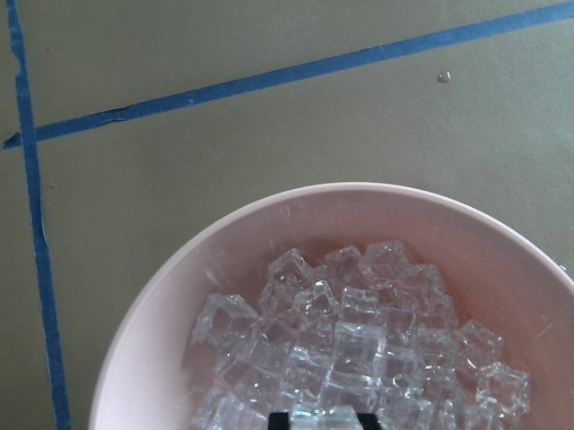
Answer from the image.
How far is the spot at 179,284 from where the picture was taken? I need it in centimeters. Roughly is fine. Format: JSON

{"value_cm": 18}

What depth would a depth sensor at the camera report for the spot at 171,351? I need it in centimeters. Roughly is fine. Format: JSON

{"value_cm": 20}

Depth to the spot at 9,254, please. I need it in centimeters. Roughly is fine. Format: JSON

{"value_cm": 27}

how far is the spot at 470,371 from the spot at 9,254 in real life
I need it in centimeters. Roughly is fine. Format: JSON

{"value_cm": 29}

Given the spot at 234,170 and the spot at 143,405, return the one farther from the camera. Format: JSON

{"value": "spot at 234,170"}

The spot at 470,371 or the spot at 295,42, farther from camera? Format: JSON

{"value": "spot at 295,42"}

